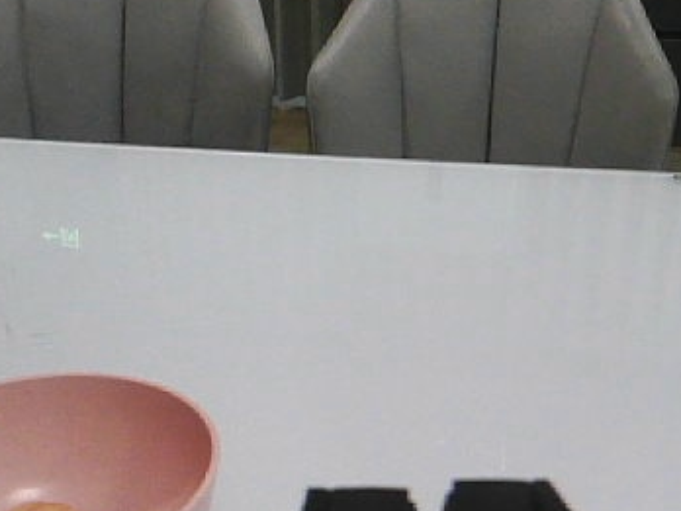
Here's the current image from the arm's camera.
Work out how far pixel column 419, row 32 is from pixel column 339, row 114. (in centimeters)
16.9 centimeters.

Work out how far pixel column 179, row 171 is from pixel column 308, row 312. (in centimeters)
31.6 centimeters.

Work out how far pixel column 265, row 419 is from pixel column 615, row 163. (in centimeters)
85.8 centimeters.

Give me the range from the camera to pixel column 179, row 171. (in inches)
34.5 inches.

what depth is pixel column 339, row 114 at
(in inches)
49.4 inches.

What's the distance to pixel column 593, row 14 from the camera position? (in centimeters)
125.6 centimeters.

